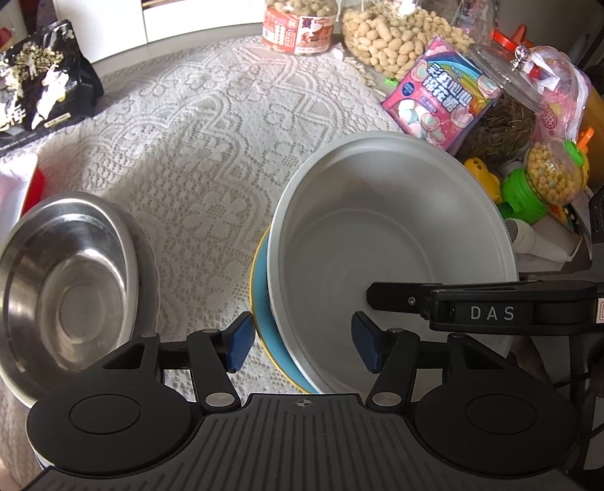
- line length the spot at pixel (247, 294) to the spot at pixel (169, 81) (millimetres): 334
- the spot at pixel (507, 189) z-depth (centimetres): 28.8
